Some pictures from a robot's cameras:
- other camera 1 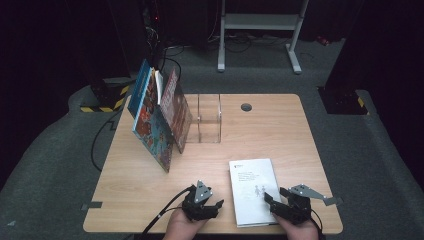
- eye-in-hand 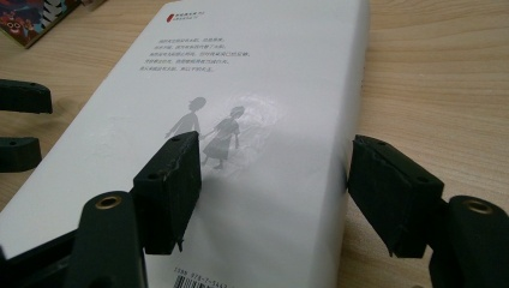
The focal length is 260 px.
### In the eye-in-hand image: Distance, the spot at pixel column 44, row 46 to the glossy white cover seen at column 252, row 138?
13.1 inches

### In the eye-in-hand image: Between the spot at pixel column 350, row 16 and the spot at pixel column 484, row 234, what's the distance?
5.0 inches

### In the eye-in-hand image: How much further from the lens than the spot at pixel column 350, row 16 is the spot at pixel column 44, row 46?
6.4 inches

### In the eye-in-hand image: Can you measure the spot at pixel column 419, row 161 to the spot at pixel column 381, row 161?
2.9 inches

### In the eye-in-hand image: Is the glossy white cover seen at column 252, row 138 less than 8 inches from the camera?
Yes

